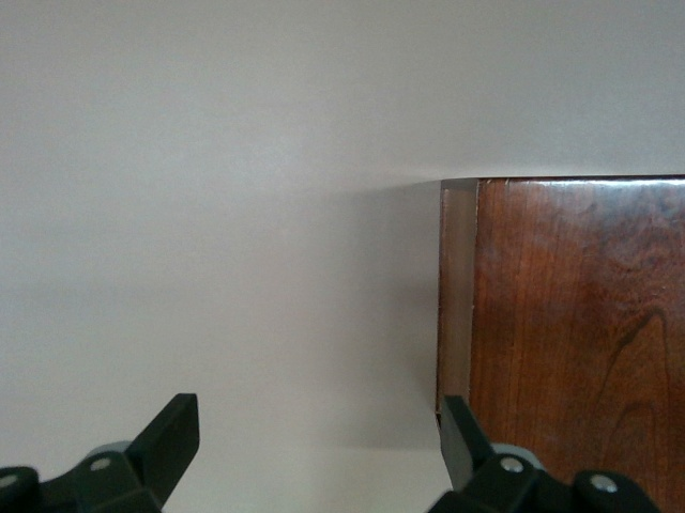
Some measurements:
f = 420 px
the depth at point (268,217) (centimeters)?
58.2cm
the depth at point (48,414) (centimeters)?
66.6cm
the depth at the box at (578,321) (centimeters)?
36.5cm
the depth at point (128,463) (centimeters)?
11.4cm
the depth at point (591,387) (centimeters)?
37.5cm
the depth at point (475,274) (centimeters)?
36.5cm
